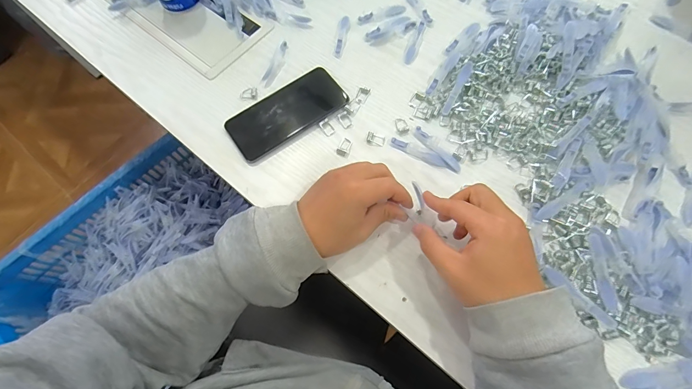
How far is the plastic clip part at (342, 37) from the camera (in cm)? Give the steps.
Opposite edges: (346, 15), (337, 58)
Actual size across the view ≈ 6.6 cm
Size in the image = √((346 - 337)² + (58 - 15)²) = 44 px
Focal length ≈ 340 px
Distance = focal length × actual size / size in the image = 340 × 6.6 / 44 = 51.0 cm
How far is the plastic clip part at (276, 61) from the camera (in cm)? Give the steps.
Opposite edges: (287, 42), (263, 87)
Actual size across the view ≈ 7.5 cm
Size in the image = √((287 - 263)² + (87 - 42)²) = 51 px
Distance = focal length × actual size / size in the image = 340 × 7.5 / 51 = 50.0 cm
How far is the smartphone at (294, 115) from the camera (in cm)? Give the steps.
Opposite edges: (235, 144), (337, 82)
Actual size across the view ≈ 16.3 cm
Size in the image = √((337 - 235)² + (144 - 82)²) = 119 px
Distance = focal length × actual size / size in the image = 340 × 16.3 / 119 = 46.6 cm
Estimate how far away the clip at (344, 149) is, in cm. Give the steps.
Opposite edges: (349, 139), (340, 156)
Actual size across the view ≈ 2.4 cm
Size in the image = √((349 - 340)² + (156 - 139)²) = 19 px
Distance = focal length × actual size / size in the image = 340 × 2.4 / 19 = 42.9 cm
